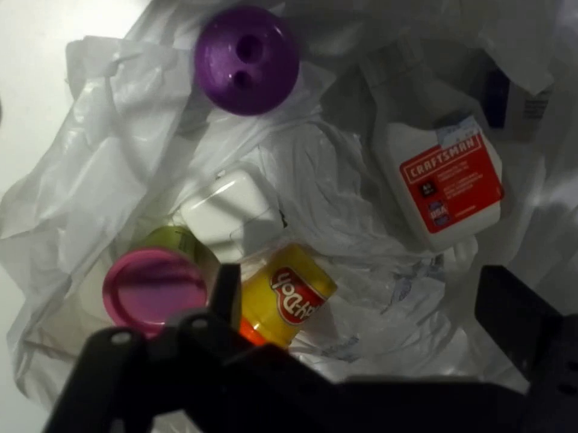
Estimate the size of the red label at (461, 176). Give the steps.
Physical size ≈ 4.4 cm
Opposite edges: (414, 199), (491, 162)
Apparent size = sqrt((491 - 414)^2 + (199 - 162)^2) = 85 px
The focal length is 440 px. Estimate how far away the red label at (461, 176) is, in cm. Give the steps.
Depth = focal length * physical size / apparent size = 440 * 4.4 / 85 = 22.8 cm
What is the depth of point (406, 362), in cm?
28.5
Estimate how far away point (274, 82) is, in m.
0.190
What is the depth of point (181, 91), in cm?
19.9
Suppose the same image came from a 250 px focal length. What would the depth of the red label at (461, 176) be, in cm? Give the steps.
Depth = focal length * physical size / apparent size = 250 * 4.4 / 85 = 12.9 cm
